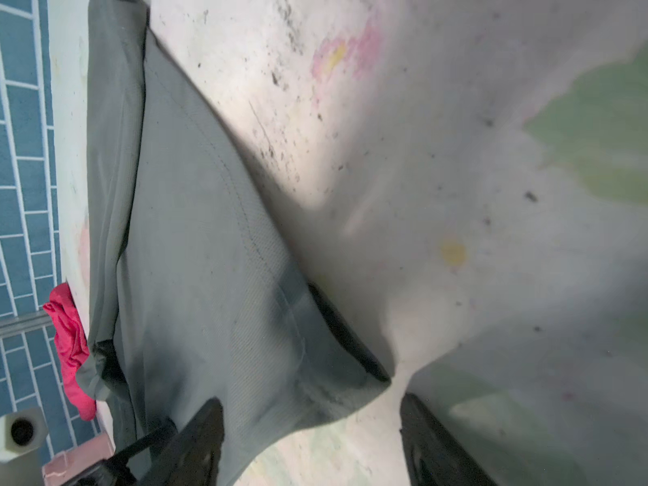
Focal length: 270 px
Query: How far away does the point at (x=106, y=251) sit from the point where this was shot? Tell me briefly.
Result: Around 252 millimeters.
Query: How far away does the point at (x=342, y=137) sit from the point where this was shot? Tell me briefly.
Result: Around 99 millimeters.
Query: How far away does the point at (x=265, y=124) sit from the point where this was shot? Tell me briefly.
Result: Around 121 millimeters.
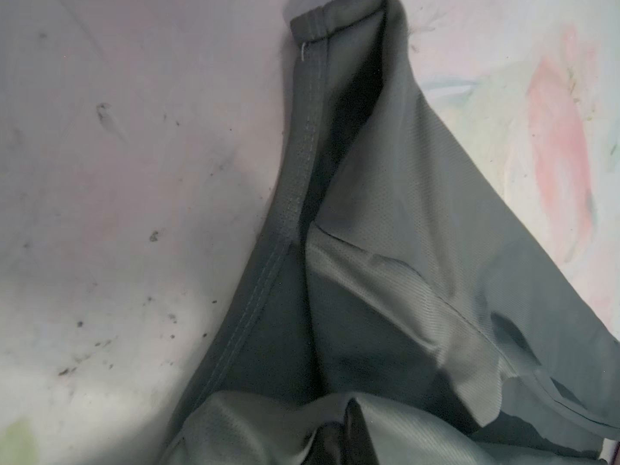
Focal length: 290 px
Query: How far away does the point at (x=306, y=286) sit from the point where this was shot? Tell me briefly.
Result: Around 130 millimeters.
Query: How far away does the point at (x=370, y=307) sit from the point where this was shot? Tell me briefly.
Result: Around 133 millimeters.
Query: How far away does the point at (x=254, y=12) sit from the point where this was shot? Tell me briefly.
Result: Around 111 millimeters.
